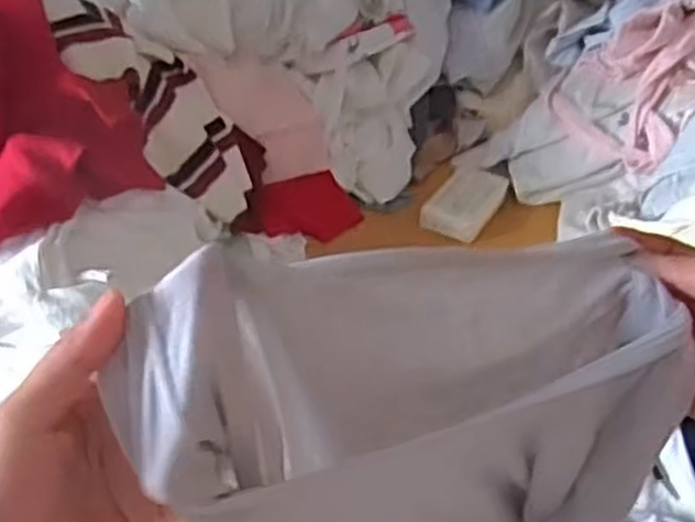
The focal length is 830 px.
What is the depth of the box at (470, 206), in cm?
93.6
